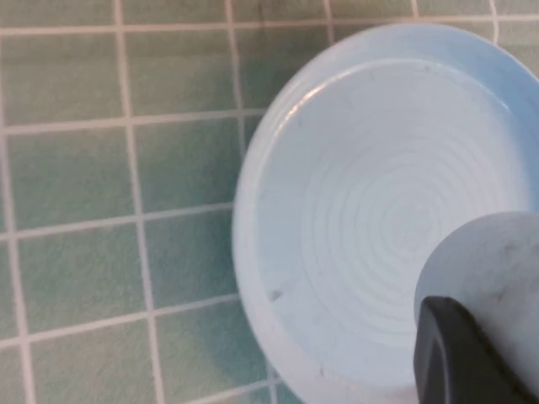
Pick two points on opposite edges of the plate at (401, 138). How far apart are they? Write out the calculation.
Actual size ≈ 18.8 cm
Opposite edges: (273, 365), (478, 37)
Size in pixels = √((478 − 273)² + (365 − 37)²) = 387 px
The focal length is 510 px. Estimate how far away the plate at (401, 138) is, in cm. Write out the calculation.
Distance = focal length × actual size ÷ size in pixels = 510 × 18.8 ÷ 387 = 24.8 cm
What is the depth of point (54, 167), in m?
0.220
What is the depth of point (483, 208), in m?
0.276
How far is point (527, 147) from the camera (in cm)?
27.9
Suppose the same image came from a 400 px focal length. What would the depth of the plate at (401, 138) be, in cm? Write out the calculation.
Distance = focal length × actual size ÷ size in pixels = 400 × 18.8 ÷ 387 = 19.4 cm
